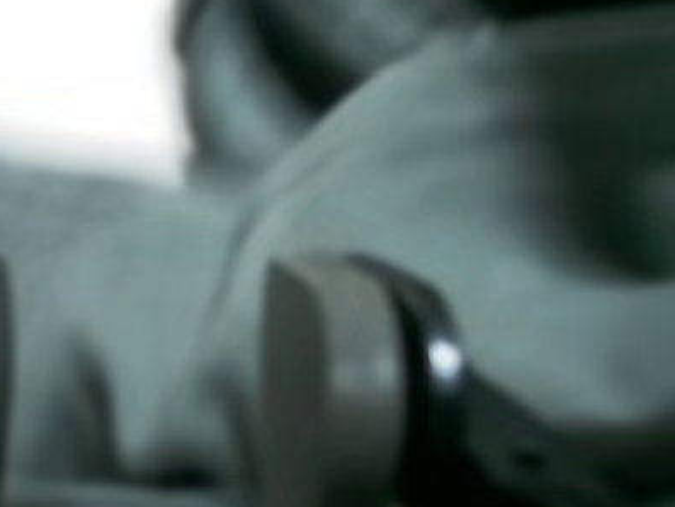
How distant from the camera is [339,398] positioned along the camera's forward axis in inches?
3.35

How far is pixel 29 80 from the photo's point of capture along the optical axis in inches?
6.96

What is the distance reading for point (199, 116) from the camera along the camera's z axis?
0.616ft

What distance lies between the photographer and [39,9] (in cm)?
18.1

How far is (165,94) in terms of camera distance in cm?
18.8

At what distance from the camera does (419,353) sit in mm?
90
